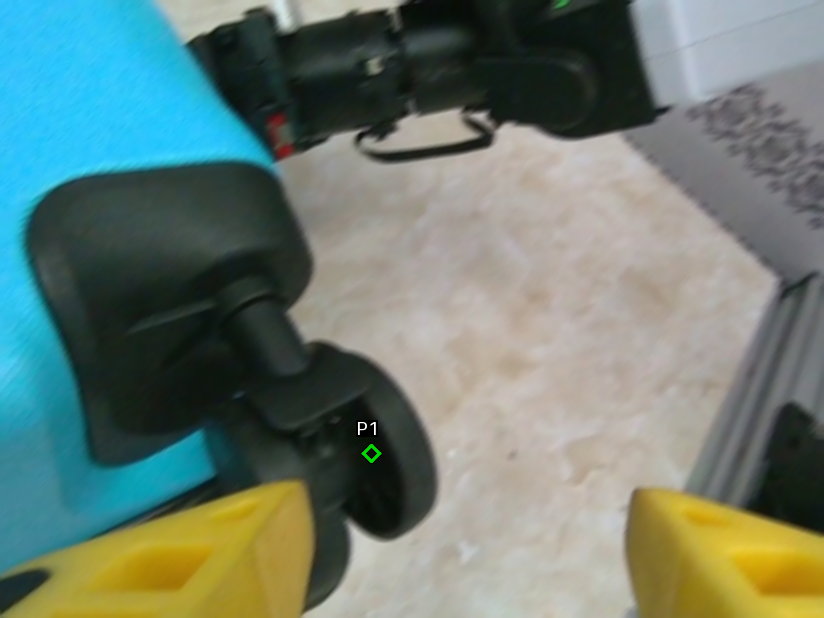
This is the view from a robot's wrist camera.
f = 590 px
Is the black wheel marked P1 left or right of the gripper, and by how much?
left by 1.0 in
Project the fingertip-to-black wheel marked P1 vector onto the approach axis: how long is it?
approx. 2.1 in
